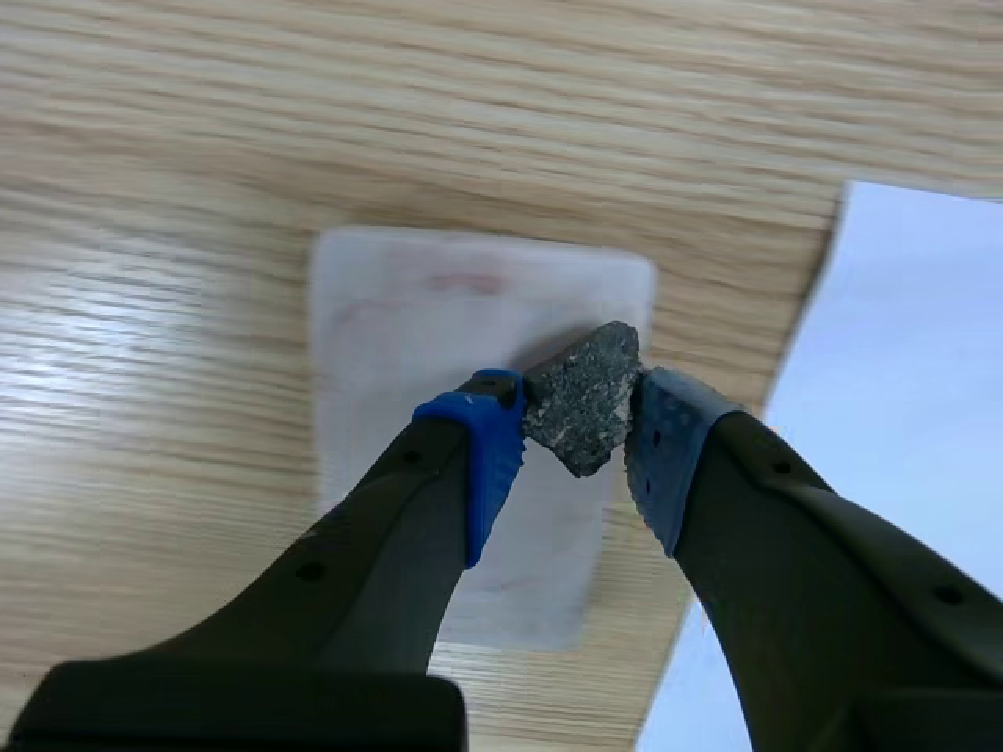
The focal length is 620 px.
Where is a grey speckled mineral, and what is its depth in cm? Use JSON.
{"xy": [583, 397], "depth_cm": 12.9}
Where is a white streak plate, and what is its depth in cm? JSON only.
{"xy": [411, 329], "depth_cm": 12.0}
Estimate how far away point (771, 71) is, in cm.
10.9
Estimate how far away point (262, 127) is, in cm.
11.4
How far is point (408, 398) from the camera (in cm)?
12.7
